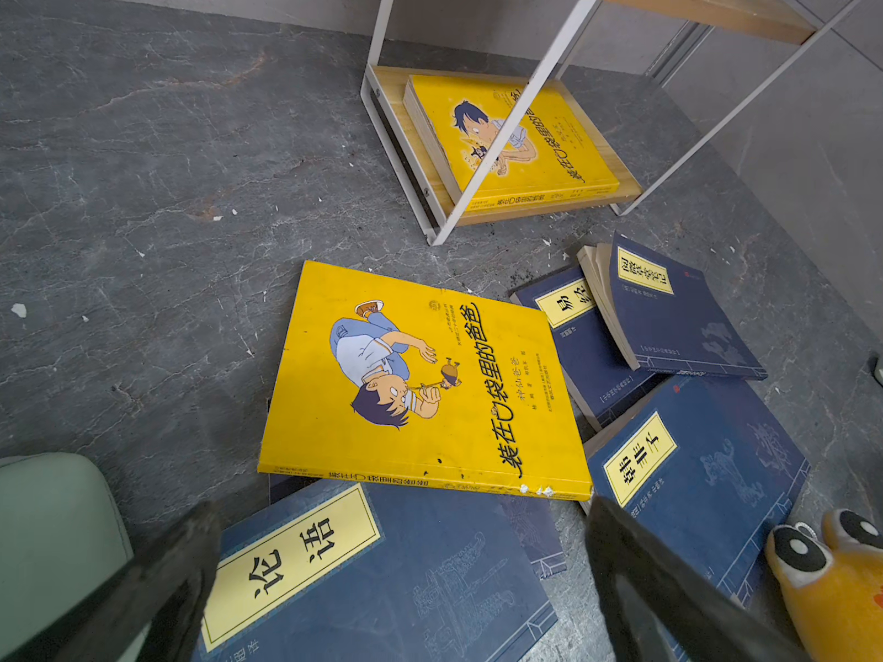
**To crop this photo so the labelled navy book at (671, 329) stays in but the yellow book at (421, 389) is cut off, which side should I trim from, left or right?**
Left.

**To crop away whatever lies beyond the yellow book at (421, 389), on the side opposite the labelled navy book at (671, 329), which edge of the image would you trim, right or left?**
Left.

